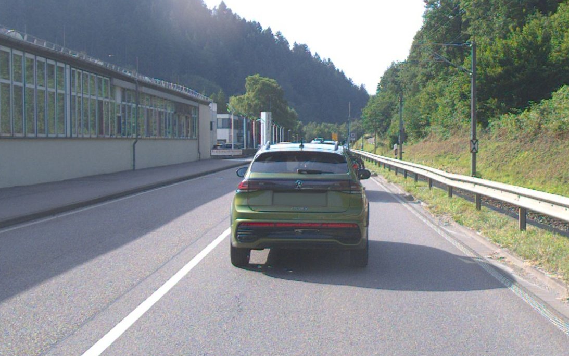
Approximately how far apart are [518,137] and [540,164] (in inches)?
609

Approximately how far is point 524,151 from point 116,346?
4952 centimetres

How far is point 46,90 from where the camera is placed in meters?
27.5

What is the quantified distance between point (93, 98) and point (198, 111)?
26719 millimetres

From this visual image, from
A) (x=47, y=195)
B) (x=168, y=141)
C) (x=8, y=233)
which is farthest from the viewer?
(x=168, y=141)

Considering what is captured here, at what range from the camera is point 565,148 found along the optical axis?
46508 mm

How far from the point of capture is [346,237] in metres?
9.51

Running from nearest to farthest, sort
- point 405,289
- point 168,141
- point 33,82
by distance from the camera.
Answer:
point 405,289 < point 33,82 < point 168,141

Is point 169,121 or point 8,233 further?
point 169,121

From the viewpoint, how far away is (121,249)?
12334mm

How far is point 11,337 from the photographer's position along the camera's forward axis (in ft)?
22.5

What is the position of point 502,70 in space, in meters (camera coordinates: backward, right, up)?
(-71.00, 18.72, 8.77)

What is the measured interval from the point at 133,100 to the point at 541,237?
29980mm

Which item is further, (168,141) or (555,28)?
(555,28)

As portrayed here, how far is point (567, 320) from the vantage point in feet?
24.0

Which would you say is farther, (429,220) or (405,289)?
(429,220)

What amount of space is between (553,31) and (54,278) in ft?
235

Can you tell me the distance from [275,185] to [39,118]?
1889 cm

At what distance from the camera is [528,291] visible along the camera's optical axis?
885cm

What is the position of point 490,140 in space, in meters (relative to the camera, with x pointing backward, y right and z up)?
(-68.50, 16.99, 2.95)

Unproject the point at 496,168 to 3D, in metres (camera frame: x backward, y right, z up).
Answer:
(-55.06, 14.10, 0.62)

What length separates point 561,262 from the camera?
32.3 ft

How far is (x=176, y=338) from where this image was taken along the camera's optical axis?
6.71 meters
